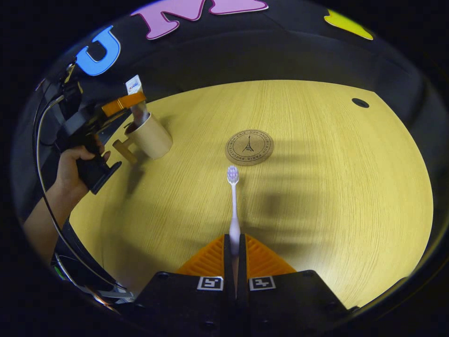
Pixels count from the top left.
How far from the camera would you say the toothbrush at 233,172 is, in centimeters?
The toothbrush at 233,172 sits about 18.1 centimeters away.
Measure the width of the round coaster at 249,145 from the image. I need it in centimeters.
8.5 centimeters or so.
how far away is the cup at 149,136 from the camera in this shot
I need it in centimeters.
It's 26.7 centimeters away.
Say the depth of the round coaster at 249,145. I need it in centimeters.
Depth: 26.2 centimeters.
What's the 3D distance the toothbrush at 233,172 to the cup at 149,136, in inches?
Looks like 8.0 inches.
